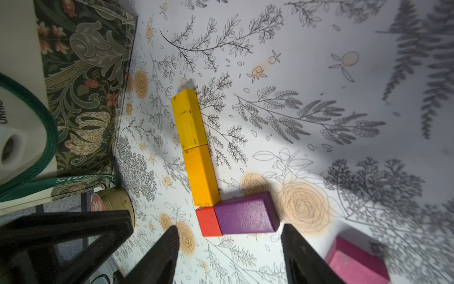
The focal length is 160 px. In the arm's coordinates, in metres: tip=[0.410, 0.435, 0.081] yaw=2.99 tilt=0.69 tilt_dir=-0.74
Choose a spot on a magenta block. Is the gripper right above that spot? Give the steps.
Magenta block: pixel (357, 266)
Going straight down, the gripper lands at: (261, 203)
Error right in the image ≈ 0.064 m
Error up in the image ≈ -0.023 m
Image right, in the arm's axes = (cos(yaw), sin(yaw)) = (cos(2.99), sin(2.99)) = (-0.989, 0.151)
Image up, in the arm's axes = (-sin(yaw), cos(yaw)) = (-0.151, -0.989)
Move = error right × image right + error up × image up = 0.064 × (-0.989, 0.151) + (-0.023) × (-0.151, -0.989) = (-0.060, 0.032) m
New position = tip + move = (0.410, 0.435) + (-0.060, 0.032) = (0.350, 0.467) m
Length of the move = √((-0.060)² + 0.032²) = 0.068 m
Lined up (within 0.02 m)? 0.068 ≥ 0.02, so no
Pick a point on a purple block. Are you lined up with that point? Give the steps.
Purple block: pixel (246, 214)
Going straight down, the gripper lands at: (261, 203)
Error right in the image ≈ -0.014 m
Error up in the image ≈ -0.014 m
Image right, in the arm's axes = (cos(yaw), sin(yaw)) = (cos(2.99), sin(2.99)) = (-0.989, 0.151)
Image up, in the arm's axes = (-sin(yaw), cos(yaw)) = (-0.151, -0.989)
Move = error right × image right + error up × image up = -0.014 × (-0.989, 0.151) + (-0.014) × (-0.151, -0.989) = (0.016, 0.012) m
New position = tip + move = (0.410, 0.435) + (0.016, 0.012) = (0.426, 0.447) m
Length of the move = √(0.016² + 0.012²) = 0.02000 m
Lined up (within 0.02 m)? 0.02000 ≥ 0.02, so no
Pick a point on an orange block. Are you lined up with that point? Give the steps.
Orange block: pixel (208, 224)
Going straight down, the gripper lands at: (261, 203)
Error right in the image ≈ -0.061 m
Error up in the image ≈ -0.040 m
Image right, in the arm's axes = (cos(yaw), sin(yaw)) = (cos(2.99), sin(2.99)) = (-0.989, 0.151)
Image up, in the arm's axes = (-sin(yaw), cos(yaw)) = (-0.151, -0.989)
Move = error right × image right + error up × image up = -0.061 × (-0.989, 0.151) + (-0.040) × (-0.151, -0.989) = (0.066, 0.030) m
New position = tip + move = (0.410, 0.435) + (0.066, 0.030) = (0.476, 0.465) m
Length of the move = √(0.066² + 0.030²) = 0.072 m
Lined up (within 0.02 m)? 0.072 ≥ 0.02, so no
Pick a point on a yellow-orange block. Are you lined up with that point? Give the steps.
Yellow-orange block: pixel (196, 156)
Going straight down, the gripper lands at: (261, 203)
Error right in the image ≈ -0.074 m
Error up in the image ≈ 0.029 m
Image right, in the arm's axes = (cos(yaw), sin(yaw)) = (cos(2.99), sin(2.99)) = (-0.989, 0.151)
Image up, in the arm's axes = (-sin(yaw), cos(yaw)) = (-0.151, -0.989)
Move = error right × image right + error up × image up = -0.074 × (-0.989, 0.151) + 0.029 × (-0.151, -0.989) = (0.069, -0.040) m
New position = tip + move = (0.410, 0.435) + (0.069, -0.040) = (0.479, 0.395) m
Length of the move = √(0.069² + (-0.040)²) = 0.080 m
Lined up (within 0.02 m)? 0.080 ≥ 0.02, so no
